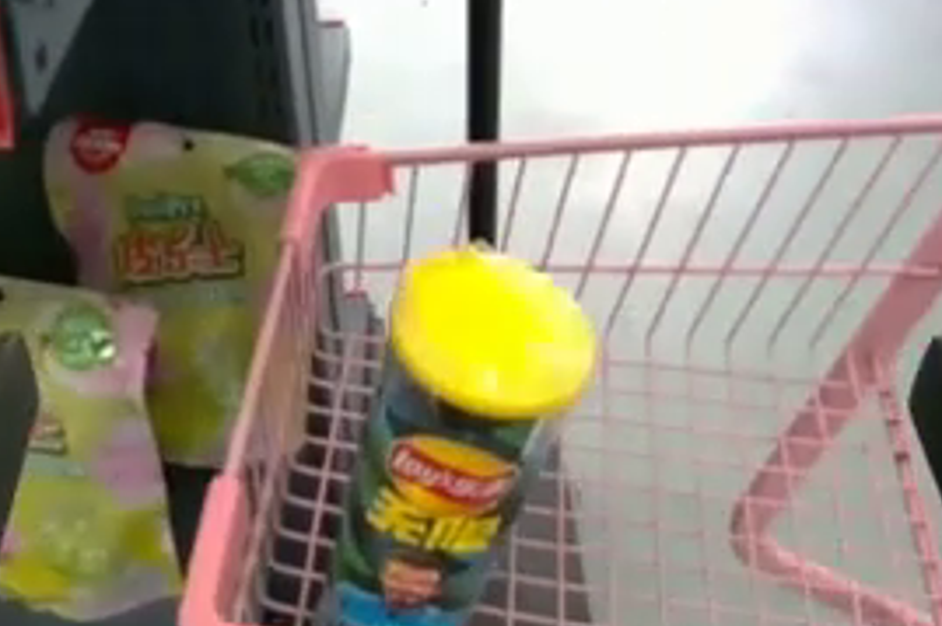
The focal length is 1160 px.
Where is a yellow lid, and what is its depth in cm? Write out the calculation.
Pixel: (492, 326)
Opposite edges: (399, 288), (587, 382)
Size in pixels = sqrt((587 - 399)**2 + (382 - 288)**2) = 210 px
Real size ~ 6.8 cm
Depth = focal length * real size / size in pixels = 1160 * 6.8 / 210 = 37.6 cm
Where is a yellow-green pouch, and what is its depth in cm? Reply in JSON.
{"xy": [169, 197], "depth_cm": 66.0}
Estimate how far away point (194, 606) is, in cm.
41.4
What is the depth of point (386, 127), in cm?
187.6
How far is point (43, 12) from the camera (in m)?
0.331
